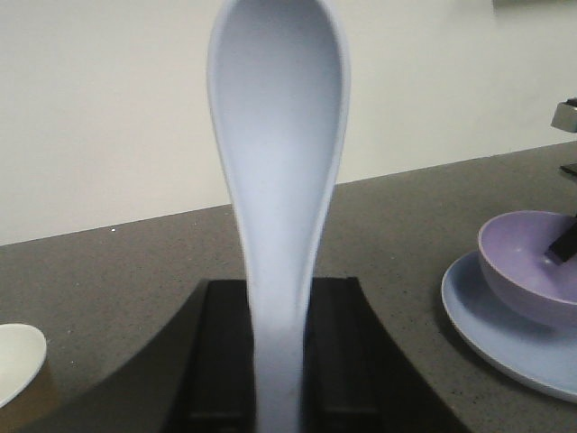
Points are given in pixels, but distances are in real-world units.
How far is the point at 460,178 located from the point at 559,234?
1.068 ft

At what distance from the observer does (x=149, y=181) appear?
722mm

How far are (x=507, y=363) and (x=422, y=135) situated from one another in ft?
1.649

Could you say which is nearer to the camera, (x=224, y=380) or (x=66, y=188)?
(x=224, y=380)

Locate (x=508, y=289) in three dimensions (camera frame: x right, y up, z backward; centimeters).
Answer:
(19.9, -7.8, -38.8)

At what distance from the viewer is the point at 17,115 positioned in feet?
2.101

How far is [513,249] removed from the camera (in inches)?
18.33

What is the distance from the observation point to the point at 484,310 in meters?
0.450

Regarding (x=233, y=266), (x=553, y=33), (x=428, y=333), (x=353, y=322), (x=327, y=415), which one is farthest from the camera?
(x=553, y=33)

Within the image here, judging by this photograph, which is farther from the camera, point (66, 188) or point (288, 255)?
point (66, 188)

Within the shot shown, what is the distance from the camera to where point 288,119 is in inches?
4.35

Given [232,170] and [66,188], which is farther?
[66,188]

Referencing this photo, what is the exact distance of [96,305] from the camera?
54.3 centimetres

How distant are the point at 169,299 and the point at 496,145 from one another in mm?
658

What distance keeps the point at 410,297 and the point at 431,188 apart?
297mm

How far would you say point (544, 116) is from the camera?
83.8cm

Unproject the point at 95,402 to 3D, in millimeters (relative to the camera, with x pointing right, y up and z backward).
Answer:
(-26, -30, -66)

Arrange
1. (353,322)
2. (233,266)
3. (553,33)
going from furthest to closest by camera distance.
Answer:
(553,33) > (233,266) > (353,322)

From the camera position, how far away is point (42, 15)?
1.973ft

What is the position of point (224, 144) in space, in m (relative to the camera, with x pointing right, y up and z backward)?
(-0.012, 0.013, -0.107)

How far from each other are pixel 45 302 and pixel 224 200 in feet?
1.009

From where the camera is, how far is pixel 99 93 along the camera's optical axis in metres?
0.654

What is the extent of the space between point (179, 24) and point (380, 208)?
0.404 metres
